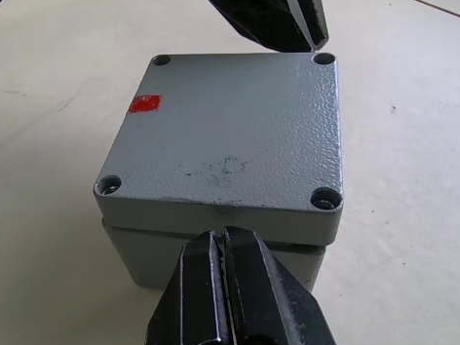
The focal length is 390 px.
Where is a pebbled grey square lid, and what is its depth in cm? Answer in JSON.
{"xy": [227, 140], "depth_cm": 11.4}
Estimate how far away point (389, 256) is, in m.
0.164
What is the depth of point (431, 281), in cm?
15.7
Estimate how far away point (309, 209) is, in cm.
9.5
